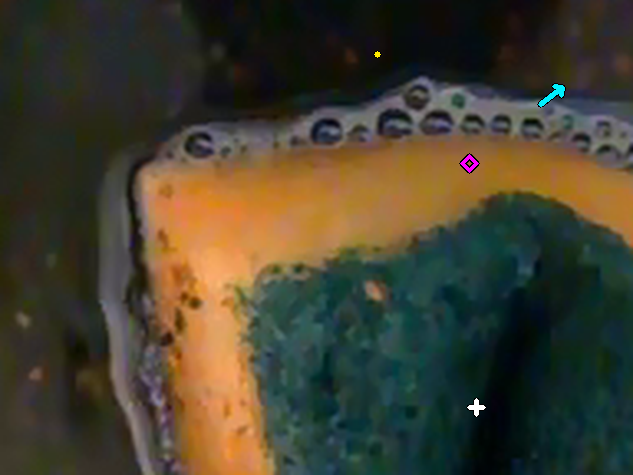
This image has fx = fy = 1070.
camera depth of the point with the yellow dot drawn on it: 8.4 centimetres
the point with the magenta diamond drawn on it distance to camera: 8.0 centimetres
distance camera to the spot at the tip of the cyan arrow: 8.4 centimetres
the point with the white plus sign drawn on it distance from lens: 7.7 centimetres
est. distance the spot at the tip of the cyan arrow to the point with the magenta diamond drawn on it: 1.1 centimetres
